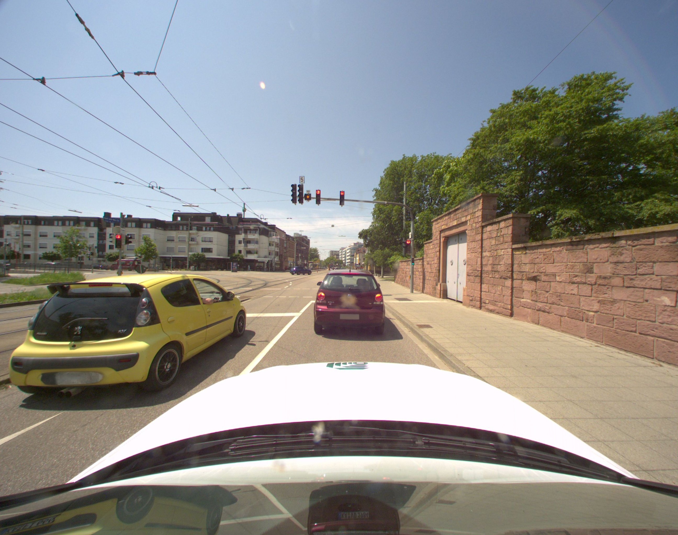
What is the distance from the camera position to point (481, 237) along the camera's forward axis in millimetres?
8509

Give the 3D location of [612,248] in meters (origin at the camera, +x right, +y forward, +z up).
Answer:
(4.63, 4.37, 0.29)

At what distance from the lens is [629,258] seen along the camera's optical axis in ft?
13.5

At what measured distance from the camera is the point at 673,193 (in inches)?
445

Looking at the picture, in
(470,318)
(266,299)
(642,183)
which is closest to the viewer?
(470,318)

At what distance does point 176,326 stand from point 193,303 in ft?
2.35

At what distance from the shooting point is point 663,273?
12.0ft

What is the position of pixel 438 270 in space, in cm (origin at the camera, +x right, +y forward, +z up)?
(460, 1238, -20)

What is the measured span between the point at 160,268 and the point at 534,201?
68.7 m

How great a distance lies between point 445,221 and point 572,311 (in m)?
7.07

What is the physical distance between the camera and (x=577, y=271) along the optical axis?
5028 mm

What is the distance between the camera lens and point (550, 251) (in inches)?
225

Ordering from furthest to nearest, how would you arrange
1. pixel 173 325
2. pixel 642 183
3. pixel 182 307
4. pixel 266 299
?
1. pixel 642 183
2. pixel 266 299
3. pixel 182 307
4. pixel 173 325

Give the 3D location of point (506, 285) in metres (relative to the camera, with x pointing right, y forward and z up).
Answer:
(4.58, 7.13, -0.55)

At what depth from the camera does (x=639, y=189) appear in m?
12.2

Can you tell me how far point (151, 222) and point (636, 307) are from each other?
78.6 m

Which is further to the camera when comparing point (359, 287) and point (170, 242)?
point (170, 242)

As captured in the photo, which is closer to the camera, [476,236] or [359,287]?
[359,287]

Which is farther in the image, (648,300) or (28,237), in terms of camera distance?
(28,237)

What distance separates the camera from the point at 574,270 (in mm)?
5085

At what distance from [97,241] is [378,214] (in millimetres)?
74357

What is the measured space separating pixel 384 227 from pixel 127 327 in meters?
26.3

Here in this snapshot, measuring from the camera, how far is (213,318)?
4.38 m
